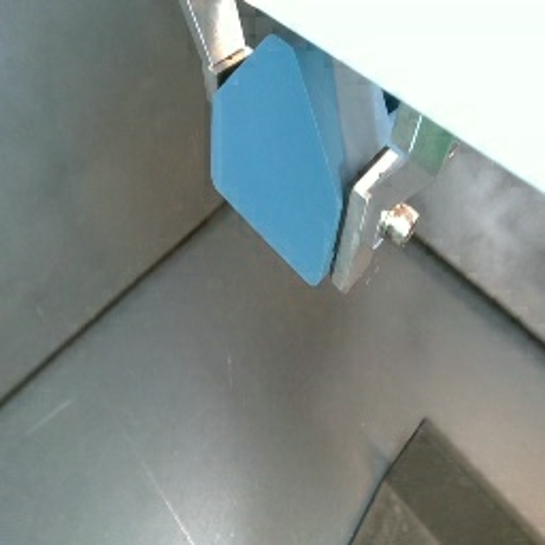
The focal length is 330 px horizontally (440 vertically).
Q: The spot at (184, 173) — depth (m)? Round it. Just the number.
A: 0.28
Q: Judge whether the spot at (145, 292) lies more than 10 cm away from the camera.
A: yes
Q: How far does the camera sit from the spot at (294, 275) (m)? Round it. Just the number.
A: 0.28
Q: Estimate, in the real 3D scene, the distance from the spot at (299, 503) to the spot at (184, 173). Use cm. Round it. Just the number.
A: 21
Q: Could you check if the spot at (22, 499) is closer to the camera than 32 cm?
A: yes
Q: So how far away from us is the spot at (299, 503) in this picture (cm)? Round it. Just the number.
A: 21
